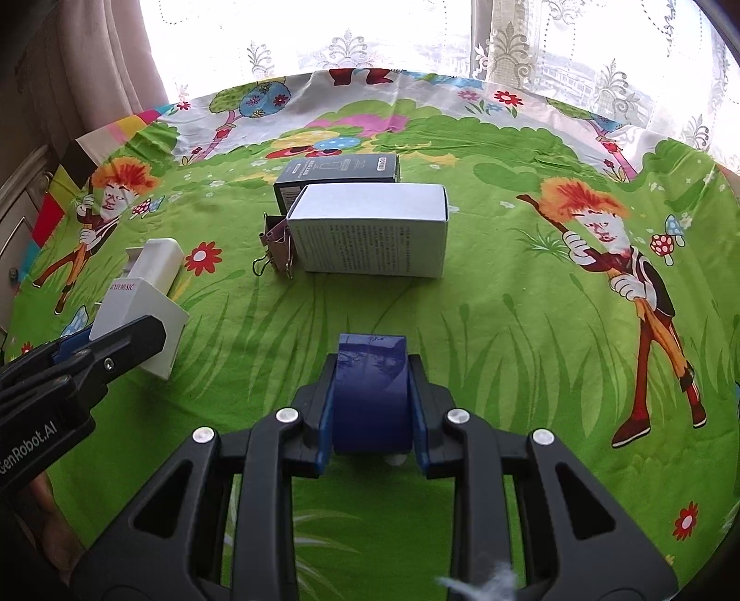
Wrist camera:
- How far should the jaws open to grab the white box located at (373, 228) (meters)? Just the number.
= 0.052
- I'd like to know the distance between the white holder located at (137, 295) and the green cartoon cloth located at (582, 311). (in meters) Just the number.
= 0.243
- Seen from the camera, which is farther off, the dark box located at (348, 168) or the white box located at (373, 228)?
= dark box
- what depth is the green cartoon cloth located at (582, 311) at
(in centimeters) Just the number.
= 14.0
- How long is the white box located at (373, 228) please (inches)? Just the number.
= 3.2
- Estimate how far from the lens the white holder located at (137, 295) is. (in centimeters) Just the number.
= 10.0
